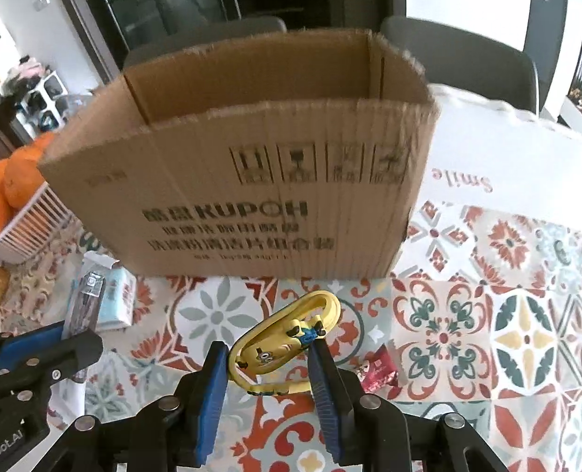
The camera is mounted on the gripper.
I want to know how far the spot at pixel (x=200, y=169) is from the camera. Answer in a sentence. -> That's 5.3 inches.
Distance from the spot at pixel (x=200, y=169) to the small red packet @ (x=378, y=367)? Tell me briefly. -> ~6.3 inches
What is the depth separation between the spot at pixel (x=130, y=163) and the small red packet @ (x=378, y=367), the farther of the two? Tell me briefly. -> by 1.6 inches
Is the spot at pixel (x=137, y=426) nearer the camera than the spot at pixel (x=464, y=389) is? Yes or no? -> yes
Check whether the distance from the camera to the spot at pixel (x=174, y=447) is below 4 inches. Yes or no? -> yes
